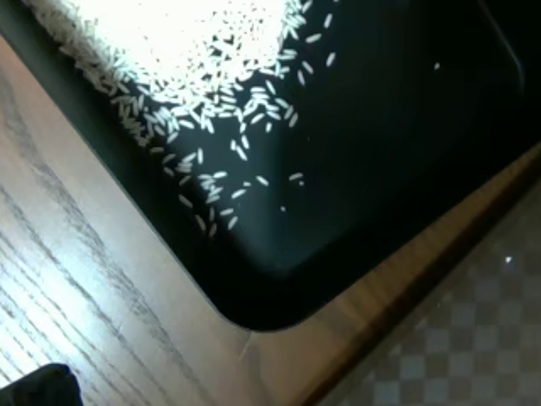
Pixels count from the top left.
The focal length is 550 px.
Prompt: distance camera the spot at pixel (29, 293)
[mm]
Response: Roughly 247 millimetres from the viewpoint.

Prompt: i need the depth for the spot at pixel (124, 142)
[mm]
Response: Maybe 237 millimetres.

Prompt: Is distance camera to the spot at pixel (332, 48) smaller than 100 millimetres? Answer yes or no.
Response: No

Prompt: Could you work out the distance between the spot at pixel (65, 185) and the spot at pixel (124, 142), in mm?
Response: Just about 32 millimetres.

Prompt: How far from the camera would you say the spot at pixel (65, 185) is, in mm?
Response: 243 millimetres, roughly.

Prompt: From this vantage point, how far off is the spot at pixel (337, 405), in mm?
Response: I'd estimate 258 millimetres.

Prompt: How far does the spot at pixel (198, 164) lie from the point of view of this shot, in mm?
Response: It's roughly 242 millimetres from the lens.

Prompt: what is distance between the spot at pixel (200, 366) and the spot at pixel (198, 164)
[mm]
Response: That's roughly 91 millimetres.

